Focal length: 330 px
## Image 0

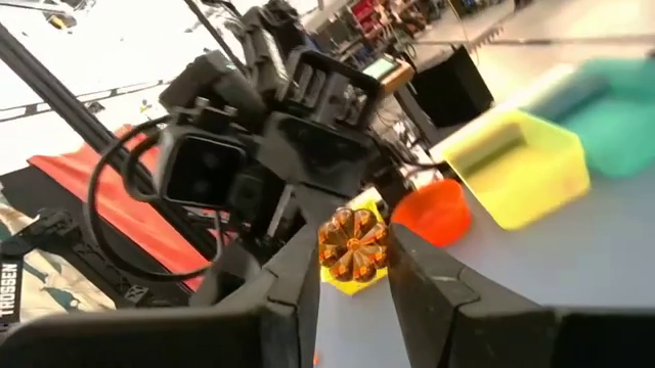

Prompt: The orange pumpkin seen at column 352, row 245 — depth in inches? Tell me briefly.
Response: Roughly 4.0 inches from the viewpoint.

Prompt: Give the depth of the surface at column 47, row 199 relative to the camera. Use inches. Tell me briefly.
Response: Close to 75.1 inches.

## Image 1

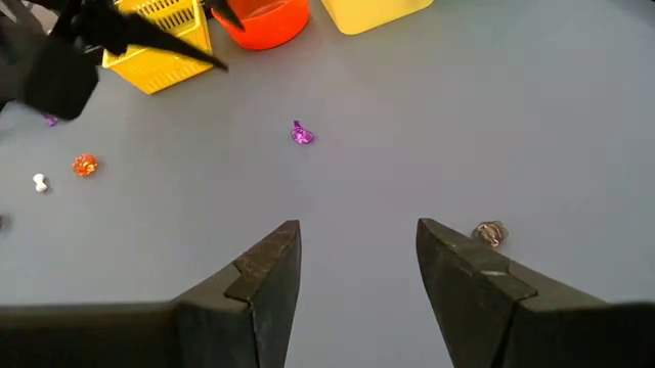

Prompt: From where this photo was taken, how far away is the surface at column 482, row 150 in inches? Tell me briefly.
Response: The surface at column 482, row 150 sits about 10.1 inches away.

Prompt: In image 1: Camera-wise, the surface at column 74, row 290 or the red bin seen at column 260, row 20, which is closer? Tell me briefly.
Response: I'd say the surface at column 74, row 290.

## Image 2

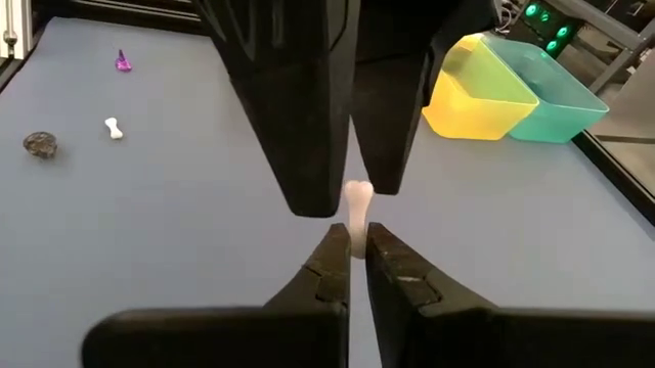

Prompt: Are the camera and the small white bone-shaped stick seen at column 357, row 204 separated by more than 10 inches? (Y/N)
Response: N

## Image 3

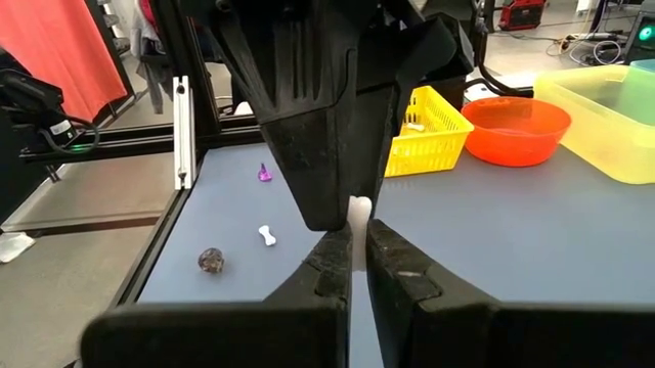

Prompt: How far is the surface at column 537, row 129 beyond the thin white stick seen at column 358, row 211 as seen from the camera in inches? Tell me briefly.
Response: It's 12.6 inches farther away.

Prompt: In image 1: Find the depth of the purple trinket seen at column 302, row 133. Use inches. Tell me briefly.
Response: 11.8 inches from the camera.

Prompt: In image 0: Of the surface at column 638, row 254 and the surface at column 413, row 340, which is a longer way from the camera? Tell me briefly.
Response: I think the surface at column 638, row 254.

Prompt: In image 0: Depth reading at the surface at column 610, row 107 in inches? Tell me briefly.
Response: I'd say 18.2 inches.

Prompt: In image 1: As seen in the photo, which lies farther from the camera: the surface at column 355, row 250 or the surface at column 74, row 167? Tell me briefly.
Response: Probably the surface at column 74, row 167.

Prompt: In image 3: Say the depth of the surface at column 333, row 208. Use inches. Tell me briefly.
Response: That's 4.0 inches.

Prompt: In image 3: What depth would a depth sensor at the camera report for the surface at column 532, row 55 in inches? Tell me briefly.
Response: It's 129.5 inches away.

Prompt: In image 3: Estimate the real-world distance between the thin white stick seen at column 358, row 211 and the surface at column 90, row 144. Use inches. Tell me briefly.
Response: They're about 22.3 inches apart.

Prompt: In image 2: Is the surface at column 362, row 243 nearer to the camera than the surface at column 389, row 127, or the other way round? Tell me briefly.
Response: The closer one is the surface at column 362, row 243.

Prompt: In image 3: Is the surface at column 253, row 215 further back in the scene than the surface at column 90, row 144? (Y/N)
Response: N

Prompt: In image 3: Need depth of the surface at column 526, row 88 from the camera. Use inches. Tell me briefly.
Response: Depth: 20.4 inches.

